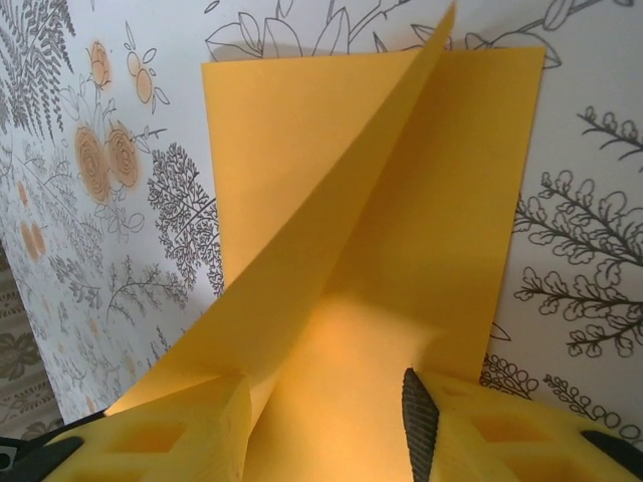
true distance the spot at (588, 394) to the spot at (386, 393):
5 cm
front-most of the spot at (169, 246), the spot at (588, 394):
the spot at (588, 394)
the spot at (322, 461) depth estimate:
13 cm
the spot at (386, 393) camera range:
11 cm
